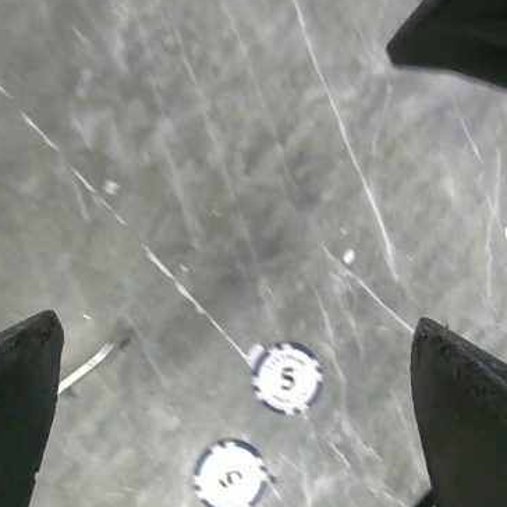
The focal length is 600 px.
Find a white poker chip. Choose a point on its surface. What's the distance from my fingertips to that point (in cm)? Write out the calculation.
Where the fingertips would meet: at (235, 326), depth ~ 14.9 cm
White poker chip: at (230, 475), depth ~ 33.4 cm
Ahead = object depth - fingertip depth = 33.4 - 14.9 = 18.5 cm
Right of the fingertips ~ -1.0 cm
Down from the fingertips ~ 10.5 cm
Total distance = sqrt(ahead**2 + right**2 + down**2) = sqrt(18.5**2 + (-1.0)**2 + 10.5**2) = 21.3 cm
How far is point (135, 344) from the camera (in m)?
0.334
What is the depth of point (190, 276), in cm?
34.1
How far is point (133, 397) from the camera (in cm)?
33.1
